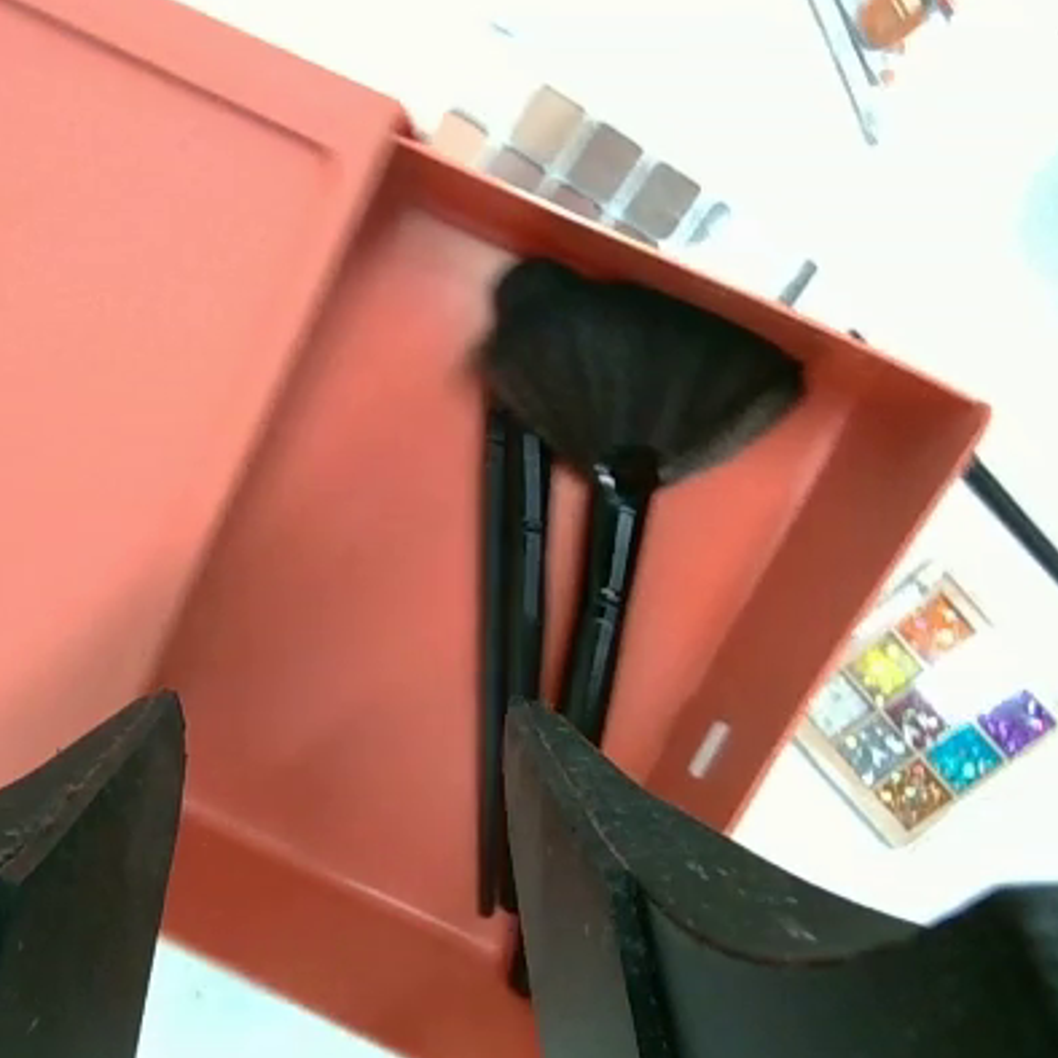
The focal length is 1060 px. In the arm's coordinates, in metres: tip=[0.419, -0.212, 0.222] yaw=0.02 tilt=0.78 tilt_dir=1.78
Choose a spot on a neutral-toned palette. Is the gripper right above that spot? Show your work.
Neutral-toned palette: at (597, 159)
Going straight down, the gripper lands at: (451, 603)
Gap right in the image: about 0.038 m
Gap up in the image: about 0.129 m
Image right, in the arm's axes = (cos(yaw), sin(yaw)) = (cos(0.02), sin(0.02)) = (1.000, 0.020)
Image up, in the arm's axes = (-sin(yaw), cos(yaw)) = (-0.020, 1.000)
Move = gap right * image right + gap up * image up = 0.038 * (1.000, 0.020) + 0.129 * (-0.020, 1.000) = (0.035, 0.130) m
Goal = tip + move = (0.419, -0.212) + (0.035, 0.130) = (0.454, -0.082) m
Distance to move = sqrt(0.035^2 + 0.130^2) = 0.135 m
Lined up (within 0.02 m)? 0.135 >= 0.02, so no
